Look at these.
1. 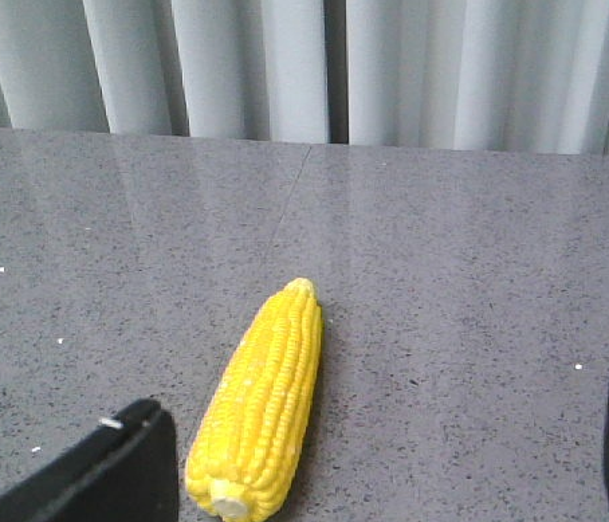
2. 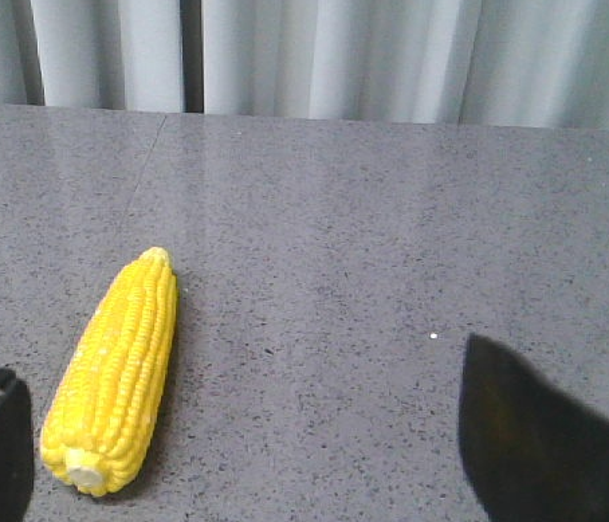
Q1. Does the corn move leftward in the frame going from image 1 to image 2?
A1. Yes.

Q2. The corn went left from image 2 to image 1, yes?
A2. No.

